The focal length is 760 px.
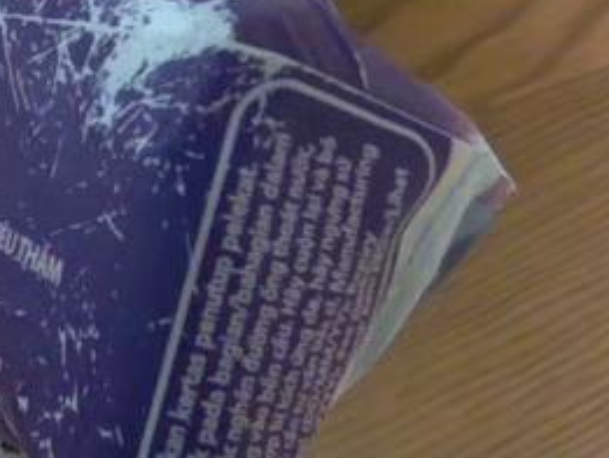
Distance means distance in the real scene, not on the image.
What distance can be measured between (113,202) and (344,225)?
0.74 inches

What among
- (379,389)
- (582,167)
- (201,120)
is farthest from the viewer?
(582,167)

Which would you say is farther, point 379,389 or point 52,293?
point 379,389

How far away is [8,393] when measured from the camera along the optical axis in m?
0.068

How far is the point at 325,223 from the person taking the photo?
2.44 inches

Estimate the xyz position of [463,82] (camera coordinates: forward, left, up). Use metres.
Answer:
(0.275, -0.051, 0.049)

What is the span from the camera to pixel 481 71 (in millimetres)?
278

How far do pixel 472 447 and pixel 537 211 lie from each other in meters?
0.085

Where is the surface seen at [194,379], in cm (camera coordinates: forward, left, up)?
(6.0, 0.9, -1.2)

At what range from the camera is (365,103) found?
6.3cm

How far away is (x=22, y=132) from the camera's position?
70 millimetres

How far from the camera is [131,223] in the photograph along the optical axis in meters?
0.060

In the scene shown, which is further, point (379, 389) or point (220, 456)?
point (379, 389)

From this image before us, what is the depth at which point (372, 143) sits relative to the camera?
2.49 inches

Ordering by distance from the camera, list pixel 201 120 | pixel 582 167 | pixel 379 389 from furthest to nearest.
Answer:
pixel 582 167 > pixel 379 389 > pixel 201 120

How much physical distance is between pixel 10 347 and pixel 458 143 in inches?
1.75

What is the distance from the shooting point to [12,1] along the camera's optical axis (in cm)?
7.5

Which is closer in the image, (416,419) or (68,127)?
(68,127)

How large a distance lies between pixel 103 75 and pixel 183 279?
2.0cm

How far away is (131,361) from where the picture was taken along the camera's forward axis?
60 millimetres

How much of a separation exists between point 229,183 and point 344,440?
0.692 ft

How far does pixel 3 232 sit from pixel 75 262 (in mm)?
12

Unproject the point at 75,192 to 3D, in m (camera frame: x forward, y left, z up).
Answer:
(0.064, 0.020, 0.003)
